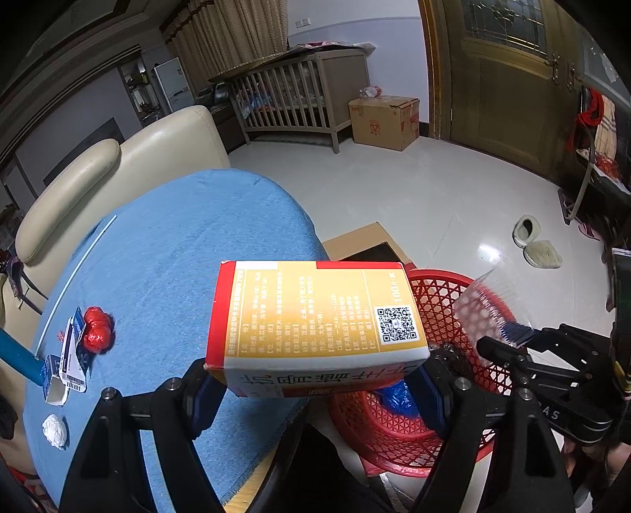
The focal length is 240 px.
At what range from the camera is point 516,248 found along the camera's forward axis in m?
0.884

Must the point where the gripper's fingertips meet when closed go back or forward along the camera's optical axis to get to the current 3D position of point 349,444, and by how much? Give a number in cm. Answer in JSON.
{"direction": "forward", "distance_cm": 4.8}

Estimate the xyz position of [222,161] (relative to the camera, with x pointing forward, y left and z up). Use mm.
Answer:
(843, 367, 431)

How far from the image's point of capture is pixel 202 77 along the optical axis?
2575mm

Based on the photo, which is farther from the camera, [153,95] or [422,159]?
[153,95]

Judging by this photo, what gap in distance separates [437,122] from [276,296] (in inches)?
87.42

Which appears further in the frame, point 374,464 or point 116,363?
point 116,363

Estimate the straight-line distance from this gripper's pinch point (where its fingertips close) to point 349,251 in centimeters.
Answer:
37.4

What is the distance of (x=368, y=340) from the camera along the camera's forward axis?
0.261ft

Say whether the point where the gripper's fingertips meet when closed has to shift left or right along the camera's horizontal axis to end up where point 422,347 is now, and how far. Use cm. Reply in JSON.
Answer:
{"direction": "right", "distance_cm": 4.0}

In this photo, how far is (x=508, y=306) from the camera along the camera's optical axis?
15.5 centimetres

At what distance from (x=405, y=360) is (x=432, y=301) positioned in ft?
0.882

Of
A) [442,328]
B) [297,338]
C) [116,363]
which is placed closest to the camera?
[297,338]

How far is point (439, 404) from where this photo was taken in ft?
0.212

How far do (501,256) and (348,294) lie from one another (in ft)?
3.862

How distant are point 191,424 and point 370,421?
1.004 ft

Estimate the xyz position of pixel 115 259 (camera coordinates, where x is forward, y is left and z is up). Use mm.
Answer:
(384, 423, 23)

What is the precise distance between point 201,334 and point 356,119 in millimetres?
1925

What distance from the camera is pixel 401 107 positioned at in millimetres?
1365

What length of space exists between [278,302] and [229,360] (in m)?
0.028

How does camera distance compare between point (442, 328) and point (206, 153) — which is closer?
point (442, 328)

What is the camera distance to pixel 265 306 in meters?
0.085

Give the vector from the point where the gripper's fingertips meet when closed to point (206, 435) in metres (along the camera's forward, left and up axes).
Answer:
(0.031, 0.096, -0.112)

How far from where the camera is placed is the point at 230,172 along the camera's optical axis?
1.579 ft

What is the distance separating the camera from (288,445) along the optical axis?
0.153 m

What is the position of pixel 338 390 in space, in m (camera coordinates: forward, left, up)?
(0.095, -0.010, -0.052)

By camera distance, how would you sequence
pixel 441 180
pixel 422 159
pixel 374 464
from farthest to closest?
pixel 422 159
pixel 441 180
pixel 374 464
